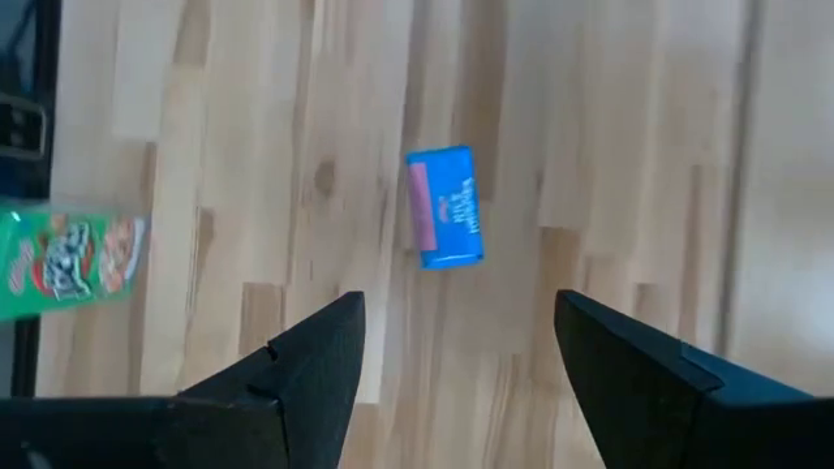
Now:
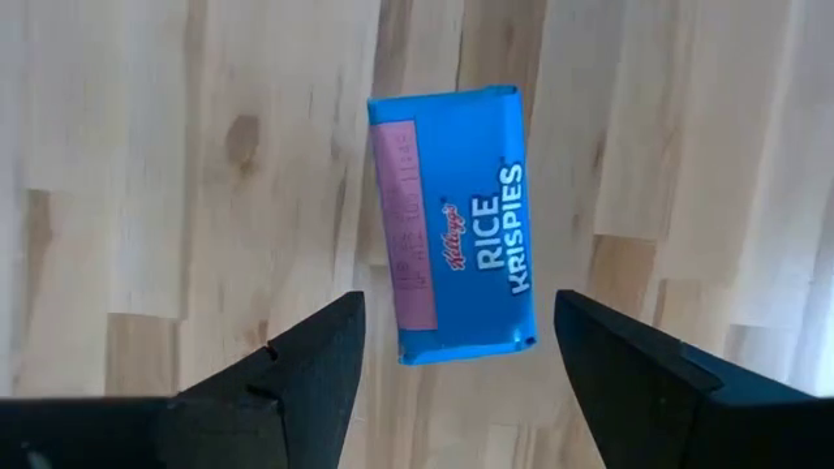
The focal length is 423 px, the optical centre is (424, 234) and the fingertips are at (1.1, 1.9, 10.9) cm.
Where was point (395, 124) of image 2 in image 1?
[418, 165]
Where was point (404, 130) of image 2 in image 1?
[422, 168]
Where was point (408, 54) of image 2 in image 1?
[422, 127]
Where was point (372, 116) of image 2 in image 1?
[409, 162]
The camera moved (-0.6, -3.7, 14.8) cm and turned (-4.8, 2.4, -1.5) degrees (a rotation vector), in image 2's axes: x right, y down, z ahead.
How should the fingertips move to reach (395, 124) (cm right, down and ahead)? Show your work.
Match in image 1: (418, 165)
Lens distortion: small
With the camera's turn undone = (418, 165) rotated by (4.8, -2.4, 1.5) degrees = (402, 128)
Shift in x = 402 - 395 = 7 px, too small to triangulate
Depth ≈ 10.7 cm
Right of the camera = (x - centre x) * depth / focal length = (395 - 424) * 10.7 / 423 = -0.7 cm
Down from the camera = (y - centre y) * depth / focal length = (124 - 234) * 10.7 / 423 = -2.8 cm
From the fingertips = (right, down, depth) - fingertips = (-0.7, -2.8, 10.7) - (1.1, 1.9, 10.9) = (-1.8, -4.7, -0.2) cm
Between the fingers? no
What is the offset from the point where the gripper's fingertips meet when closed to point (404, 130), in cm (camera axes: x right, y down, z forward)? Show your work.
Match in image 1: (422, 168)
Lens distortion: small
With the camera's turn undone = (422, 168) rotated by (4.8, -2.4, 1.5) degrees = (406, 131)
Shift in x = 406 - 404 = 2 px, too small to triangulate
Depth ≈ 10.7 cm
Right of the camera = (x - centre x) * depth / focal length = (404 - 424) * 10.7 / 423 = -0.5 cm
Down from the camera = (y - centre y) * depth / focal length = (130 - 234) * 10.7 / 423 = -2.6 cm
From the fingertips = (right, down, depth) - fingertips = (-0.5, -2.6, 10.7) - (1.1, 1.9, 10.9) = (-1.6, -4.5, -0.2) cm
Between the fingers? no
